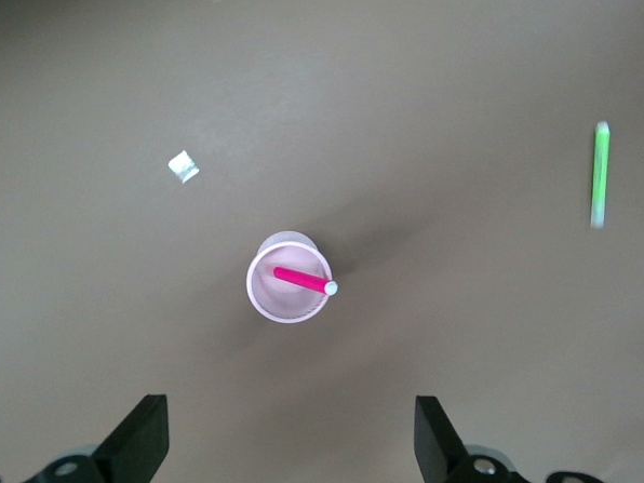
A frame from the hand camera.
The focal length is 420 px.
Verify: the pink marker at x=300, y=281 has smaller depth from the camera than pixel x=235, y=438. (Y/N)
Y
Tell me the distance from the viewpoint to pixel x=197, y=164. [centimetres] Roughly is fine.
Maybe 50 centimetres.
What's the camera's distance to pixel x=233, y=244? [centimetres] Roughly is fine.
Estimated at 53 centimetres.
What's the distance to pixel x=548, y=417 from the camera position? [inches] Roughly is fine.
I'd say 25 inches.
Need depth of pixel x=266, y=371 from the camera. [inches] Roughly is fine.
I'd say 22 inches.
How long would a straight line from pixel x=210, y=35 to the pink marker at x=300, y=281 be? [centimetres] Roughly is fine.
Approximately 30 centimetres.
